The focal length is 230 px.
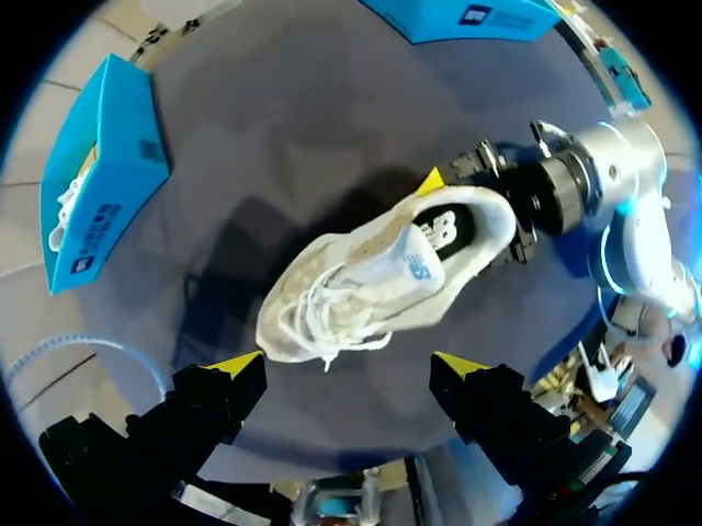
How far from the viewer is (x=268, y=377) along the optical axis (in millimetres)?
302

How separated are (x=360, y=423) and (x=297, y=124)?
44.6 cm

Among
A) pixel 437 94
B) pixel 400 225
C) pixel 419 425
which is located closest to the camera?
pixel 400 225

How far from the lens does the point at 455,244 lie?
8.98 inches

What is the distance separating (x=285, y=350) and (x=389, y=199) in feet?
0.660

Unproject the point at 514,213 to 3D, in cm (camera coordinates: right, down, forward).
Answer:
(16.2, -5.4, 18.1)

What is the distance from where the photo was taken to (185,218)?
0.259 meters

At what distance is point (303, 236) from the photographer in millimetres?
266

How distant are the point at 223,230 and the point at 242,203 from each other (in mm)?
44

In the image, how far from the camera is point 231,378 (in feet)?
0.237

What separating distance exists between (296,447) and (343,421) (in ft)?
0.424

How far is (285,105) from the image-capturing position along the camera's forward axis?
0.235 m

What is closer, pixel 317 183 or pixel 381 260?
pixel 381 260

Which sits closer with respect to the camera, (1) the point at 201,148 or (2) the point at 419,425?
(1) the point at 201,148

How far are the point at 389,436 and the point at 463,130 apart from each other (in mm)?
493

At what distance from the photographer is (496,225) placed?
16.7 cm

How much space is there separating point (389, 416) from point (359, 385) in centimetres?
9.0

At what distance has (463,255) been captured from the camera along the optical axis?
0.212 meters

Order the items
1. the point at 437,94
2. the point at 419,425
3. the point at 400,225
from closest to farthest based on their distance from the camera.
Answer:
the point at 400,225, the point at 437,94, the point at 419,425

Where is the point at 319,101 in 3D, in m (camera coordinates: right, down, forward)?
(-0.037, -0.209, 0.235)

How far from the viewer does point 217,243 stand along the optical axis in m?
0.267

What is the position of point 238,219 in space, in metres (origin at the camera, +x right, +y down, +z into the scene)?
(-0.138, -0.060, 0.261)

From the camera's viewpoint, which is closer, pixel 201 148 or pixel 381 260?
pixel 381 260
